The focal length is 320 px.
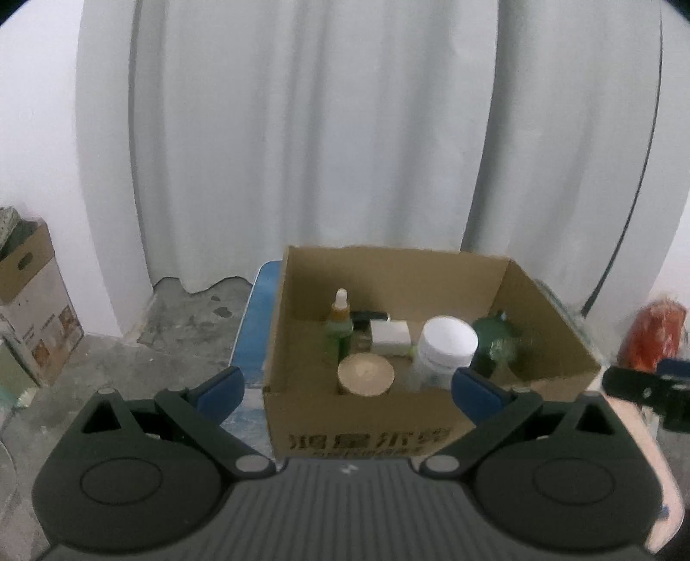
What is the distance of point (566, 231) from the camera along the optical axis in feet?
3.612

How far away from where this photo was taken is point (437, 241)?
114.8 centimetres

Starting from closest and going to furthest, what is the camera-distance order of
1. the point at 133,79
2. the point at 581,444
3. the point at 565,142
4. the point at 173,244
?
the point at 581,444, the point at 133,79, the point at 565,142, the point at 173,244

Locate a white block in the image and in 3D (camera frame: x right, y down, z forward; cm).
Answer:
[390, 338], at (5.2, 6.1, 40.6)

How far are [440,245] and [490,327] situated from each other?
2.617ft

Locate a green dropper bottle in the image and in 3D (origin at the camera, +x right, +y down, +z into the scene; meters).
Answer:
[339, 328], at (-0.011, 0.042, 0.366)

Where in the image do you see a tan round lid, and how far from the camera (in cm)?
[365,373], 32.2 cm

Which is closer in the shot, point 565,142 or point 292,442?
point 292,442

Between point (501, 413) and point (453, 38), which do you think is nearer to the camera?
point (501, 413)

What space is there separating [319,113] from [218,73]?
376 millimetres

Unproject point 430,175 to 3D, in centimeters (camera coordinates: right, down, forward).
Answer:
(28.0, -39.6, 102.7)

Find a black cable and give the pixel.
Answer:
[620,242]

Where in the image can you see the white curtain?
[324, 129]

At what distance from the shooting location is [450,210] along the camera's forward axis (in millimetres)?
1075

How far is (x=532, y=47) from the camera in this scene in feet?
2.293

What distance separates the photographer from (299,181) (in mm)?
1057

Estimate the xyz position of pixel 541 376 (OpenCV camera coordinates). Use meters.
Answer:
(0.243, 0.107, 0.342)

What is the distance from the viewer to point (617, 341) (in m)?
1.098

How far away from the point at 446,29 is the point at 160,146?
1.058 meters

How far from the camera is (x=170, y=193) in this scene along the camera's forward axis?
1.041 meters

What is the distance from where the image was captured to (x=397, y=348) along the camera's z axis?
0.404 m

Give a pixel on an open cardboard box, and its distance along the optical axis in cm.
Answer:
(357,431), 24.8 cm

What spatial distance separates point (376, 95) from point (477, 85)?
335mm
